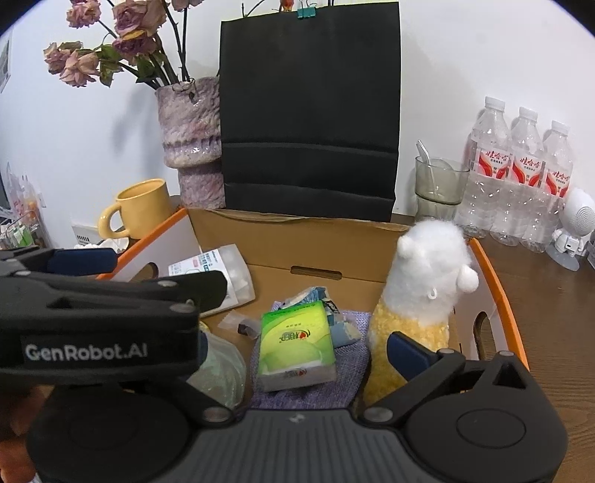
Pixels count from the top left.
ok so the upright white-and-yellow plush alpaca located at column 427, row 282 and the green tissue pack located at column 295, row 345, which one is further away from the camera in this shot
The green tissue pack.
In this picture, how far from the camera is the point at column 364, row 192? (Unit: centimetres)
Approximately 35.1 centimetres.
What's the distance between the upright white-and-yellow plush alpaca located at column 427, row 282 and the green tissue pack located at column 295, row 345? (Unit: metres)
Approximately 0.094 metres.
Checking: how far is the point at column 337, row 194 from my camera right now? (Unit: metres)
Approximately 0.369 metres.
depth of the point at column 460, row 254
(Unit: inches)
Approximately 5.7 inches.
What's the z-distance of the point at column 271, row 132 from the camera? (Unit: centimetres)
Approximately 35.1 centimetres.
